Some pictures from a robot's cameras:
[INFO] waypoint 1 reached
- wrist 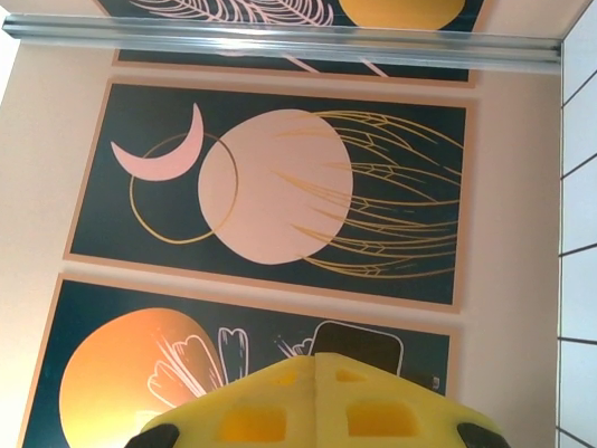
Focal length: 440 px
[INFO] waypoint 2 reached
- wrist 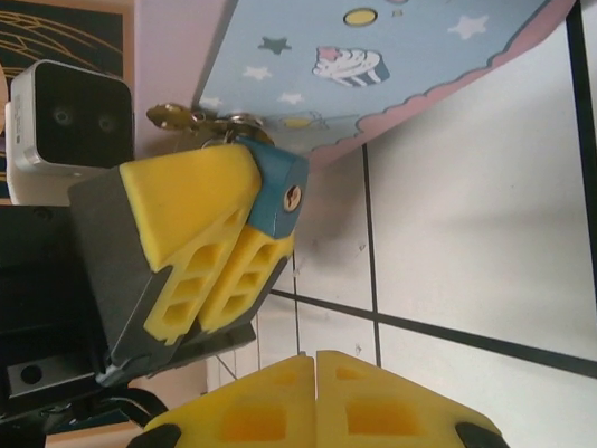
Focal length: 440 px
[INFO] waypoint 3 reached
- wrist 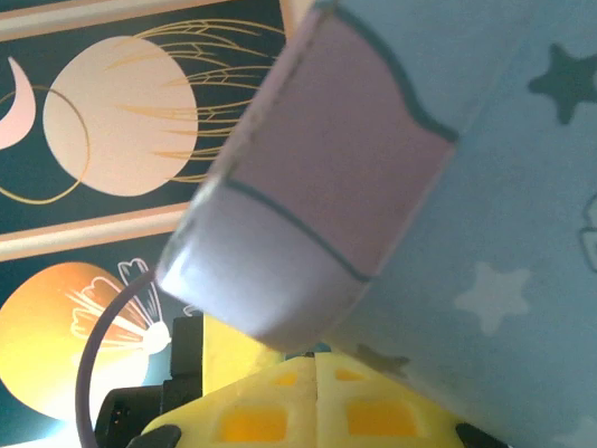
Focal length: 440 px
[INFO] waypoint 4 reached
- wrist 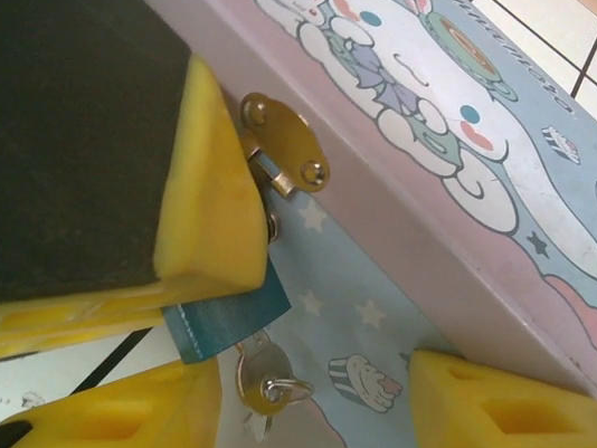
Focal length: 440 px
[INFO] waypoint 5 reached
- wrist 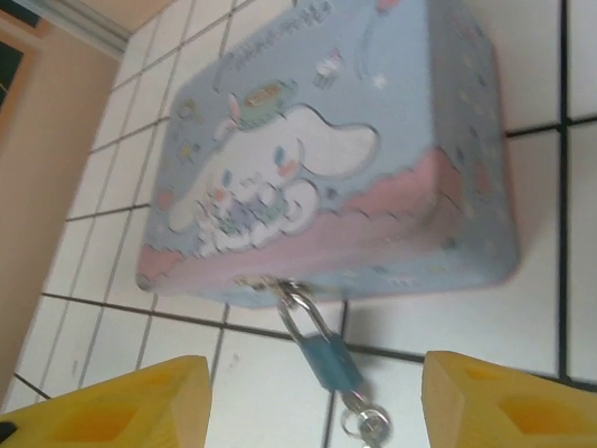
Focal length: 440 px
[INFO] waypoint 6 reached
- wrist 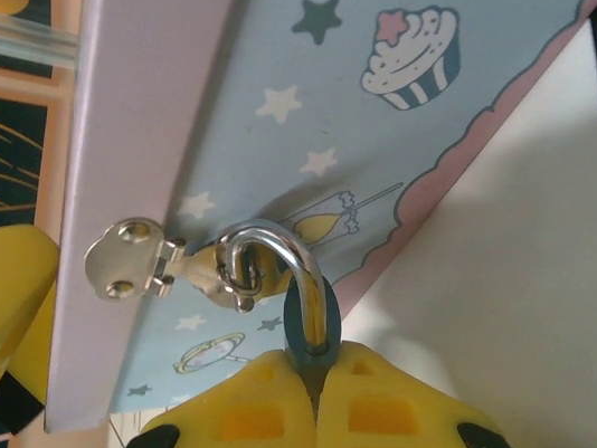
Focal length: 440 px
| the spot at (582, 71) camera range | 7.3 centimeters |
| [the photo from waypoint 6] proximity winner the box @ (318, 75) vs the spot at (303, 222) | The box @ (318, 75) |
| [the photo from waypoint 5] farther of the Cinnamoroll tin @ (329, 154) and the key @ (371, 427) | The key |
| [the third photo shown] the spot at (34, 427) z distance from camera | 75.1 centimeters |
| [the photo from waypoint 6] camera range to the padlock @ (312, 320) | 8.4 centimeters |
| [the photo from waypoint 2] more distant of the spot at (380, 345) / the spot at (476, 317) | The spot at (380, 345) |
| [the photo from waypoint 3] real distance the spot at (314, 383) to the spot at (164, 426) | 2.5 centimeters |
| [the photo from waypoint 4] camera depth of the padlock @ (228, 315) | 7.5 centimeters |
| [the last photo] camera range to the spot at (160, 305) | 10.0 centimeters |
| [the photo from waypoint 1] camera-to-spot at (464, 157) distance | 66.8 centimeters |
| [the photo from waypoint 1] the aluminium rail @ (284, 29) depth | 72.1 centimeters |
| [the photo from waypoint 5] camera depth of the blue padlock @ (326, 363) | 19.4 centimeters |
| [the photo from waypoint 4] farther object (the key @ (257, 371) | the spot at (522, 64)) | The spot at (522, 64) |
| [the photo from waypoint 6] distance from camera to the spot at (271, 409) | 7.1 centimeters |
